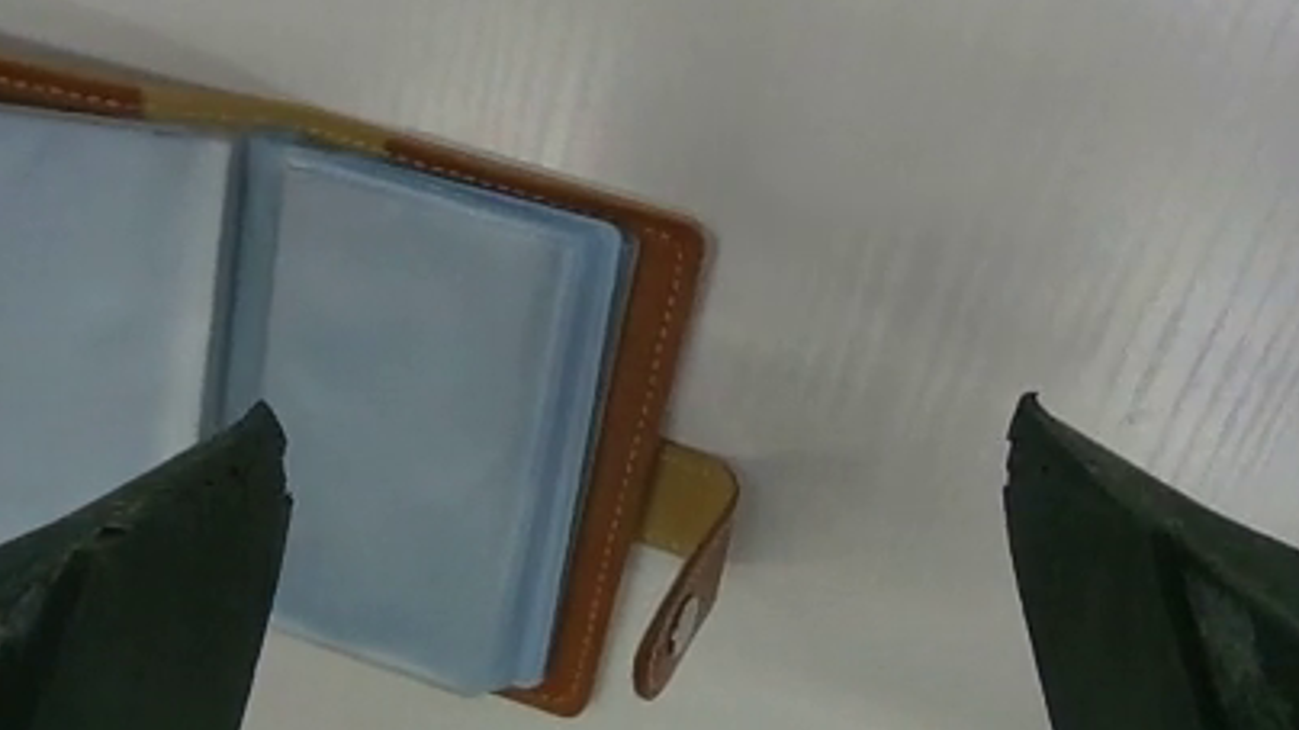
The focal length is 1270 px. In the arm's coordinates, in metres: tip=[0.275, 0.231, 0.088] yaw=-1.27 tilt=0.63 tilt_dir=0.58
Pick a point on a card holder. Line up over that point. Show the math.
Card holder: pixel (654, 490)
Spot straight below the gripper: (740, 290)
Error right in the image ≈ -0.015 m
Error up in the image ≈ -0.038 m
Image right, in the arm's axes = (cos(yaw), sin(yaw)) = (cos(-1.27), sin(-1.27)) = (0.296, -0.955)
Image up, in the arm's axes = (-sin(yaw), cos(yaw)) = (0.955, 0.296)
Move = error right * image right + error up * image up = -0.015 * (0.296, -0.955) + (-0.038) * (0.955, 0.296) = (-0.041, 0.003) m
Target = tip + move = (0.275, 0.231) + (-0.041, 0.003) = (0.234, 0.234) m
Length of the move = sqrt((-0.041)^2 + 0.003^2) = 0.041 m
Already lined up (within 0.02 m)? 0.041 >= 0.02, so no
